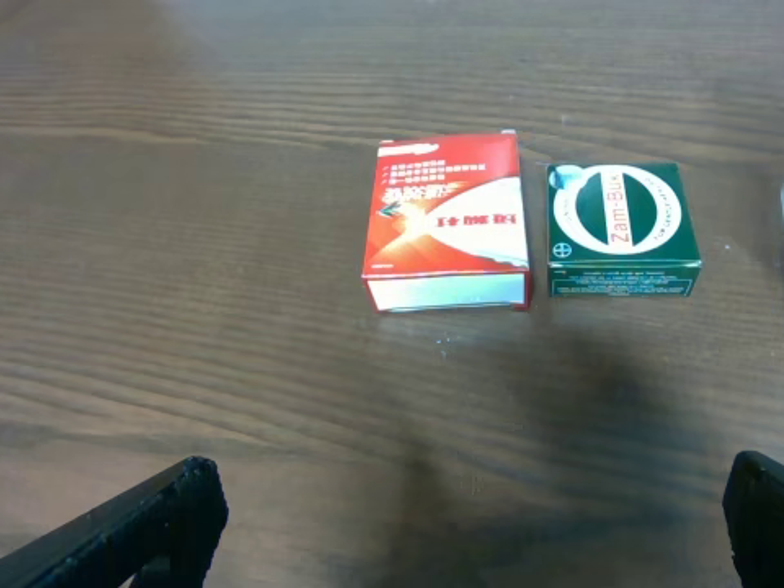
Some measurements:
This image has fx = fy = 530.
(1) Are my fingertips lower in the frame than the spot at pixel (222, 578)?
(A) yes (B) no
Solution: (B)
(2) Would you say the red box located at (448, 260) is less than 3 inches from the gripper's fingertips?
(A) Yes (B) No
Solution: (B)
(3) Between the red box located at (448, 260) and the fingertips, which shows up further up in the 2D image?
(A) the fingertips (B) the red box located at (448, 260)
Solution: (B)
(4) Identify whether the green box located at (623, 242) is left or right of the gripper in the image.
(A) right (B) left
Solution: (A)
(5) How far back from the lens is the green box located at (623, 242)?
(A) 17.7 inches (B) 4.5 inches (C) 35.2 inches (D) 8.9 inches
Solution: (D)
